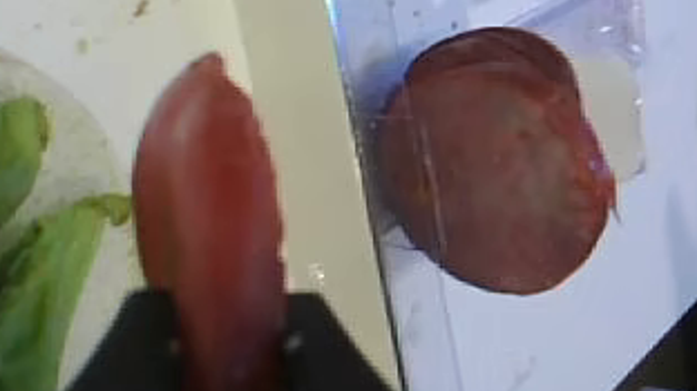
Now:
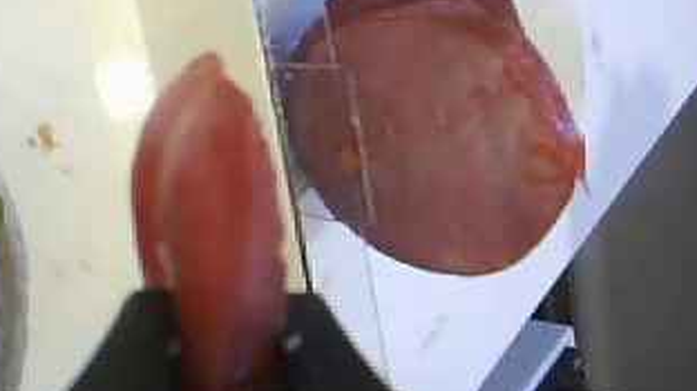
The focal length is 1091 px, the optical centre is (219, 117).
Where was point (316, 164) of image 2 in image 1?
[397, 201]
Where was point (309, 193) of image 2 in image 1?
[396, 228]
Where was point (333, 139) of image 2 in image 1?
[410, 179]
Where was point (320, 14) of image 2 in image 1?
[402, 74]
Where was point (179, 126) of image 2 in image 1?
moved
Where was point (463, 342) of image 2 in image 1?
[559, 384]
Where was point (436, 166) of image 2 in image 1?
[495, 200]
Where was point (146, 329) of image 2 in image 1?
on the gripper
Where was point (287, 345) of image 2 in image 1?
on the gripper
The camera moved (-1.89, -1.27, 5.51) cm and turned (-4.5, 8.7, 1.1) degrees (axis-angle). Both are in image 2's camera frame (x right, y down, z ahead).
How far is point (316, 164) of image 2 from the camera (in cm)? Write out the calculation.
Same point in image 1: (397, 201)
Lens distortion: small
Without the rotation = (397, 201) rotated by (4.5, -8.7, -1.1) degrees = (230, 113)
Disparity in x = 230 - 316 = -86 px
Pixels from centre = 230 - 219 = 11 px
Depth = (focal length × move right - pixels from centre × move ahead) / disparity = (1091 × (-1.89) - 11 × 5.51) / (-86) = (-2061.99 - 60.61) / (-86) = -2122.6 / (-86) = 24.7 cm
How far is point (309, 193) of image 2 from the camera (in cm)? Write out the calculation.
Same point in image 1: (396, 228)
Lens distortion: small
Without the rotation = (396, 228) rotated by (4.5, -8.7, -1.1) degrees = (230, 139)
Disparity in x = 230 - 309 = -79 px
Pixels from centre = 230 - 219 = 11 px
Depth = (focal length × move right - pixels from centre × move ahead) / disparity = (1091 × (-1.89) - 11 × 5.51) / (-79) = (-2061.99 - 60.61) / (-79) = -2122.6 / (-79) = 26.9 cm
